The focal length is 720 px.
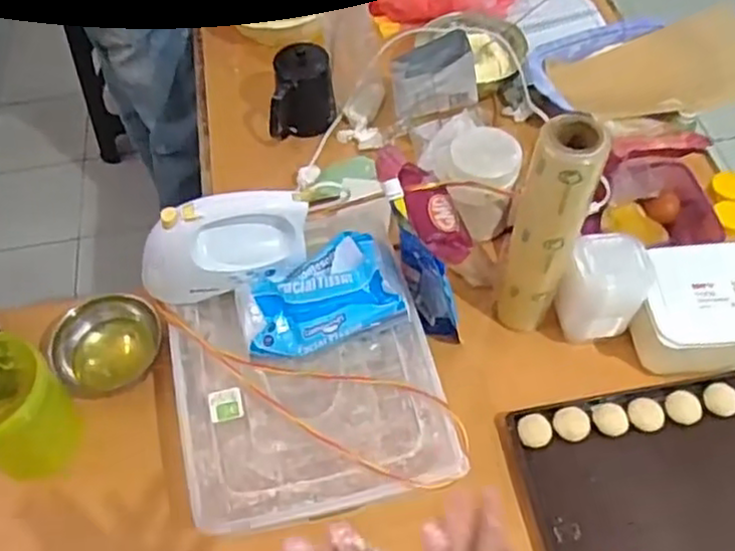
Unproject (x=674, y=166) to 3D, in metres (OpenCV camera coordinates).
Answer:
(0.394, -0.141, 0.943)

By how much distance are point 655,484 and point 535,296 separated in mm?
237

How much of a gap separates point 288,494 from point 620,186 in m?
0.591

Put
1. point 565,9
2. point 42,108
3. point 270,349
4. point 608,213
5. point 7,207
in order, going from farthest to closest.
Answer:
point 42,108 → point 7,207 → point 565,9 → point 608,213 → point 270,349

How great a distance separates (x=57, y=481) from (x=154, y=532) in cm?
12.6

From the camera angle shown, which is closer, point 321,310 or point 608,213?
point 321,310

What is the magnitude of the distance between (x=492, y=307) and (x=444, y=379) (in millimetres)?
124

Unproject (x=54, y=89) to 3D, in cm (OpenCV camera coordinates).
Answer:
(-106.3, -63.1, 238.1)

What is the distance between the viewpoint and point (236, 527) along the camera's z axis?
0.707 m

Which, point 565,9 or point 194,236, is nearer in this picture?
point 194,236

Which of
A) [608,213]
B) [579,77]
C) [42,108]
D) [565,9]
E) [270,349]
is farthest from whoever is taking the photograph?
[42,108]

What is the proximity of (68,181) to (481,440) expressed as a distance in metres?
1.633

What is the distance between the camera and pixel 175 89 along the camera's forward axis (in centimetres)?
134.9

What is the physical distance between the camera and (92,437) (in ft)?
2.686

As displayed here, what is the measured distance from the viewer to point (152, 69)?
133.4 cm

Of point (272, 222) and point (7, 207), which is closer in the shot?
point (272, 222)

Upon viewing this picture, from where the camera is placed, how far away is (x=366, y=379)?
2.642 feet

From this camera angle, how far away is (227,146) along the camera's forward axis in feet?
3.540

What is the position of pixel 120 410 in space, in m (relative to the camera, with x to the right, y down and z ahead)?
(-0.293, 0.160, 0.832)

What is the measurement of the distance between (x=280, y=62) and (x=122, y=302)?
0.414 m

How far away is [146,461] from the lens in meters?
0.810

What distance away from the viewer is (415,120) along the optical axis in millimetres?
1015

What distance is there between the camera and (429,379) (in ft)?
2.620
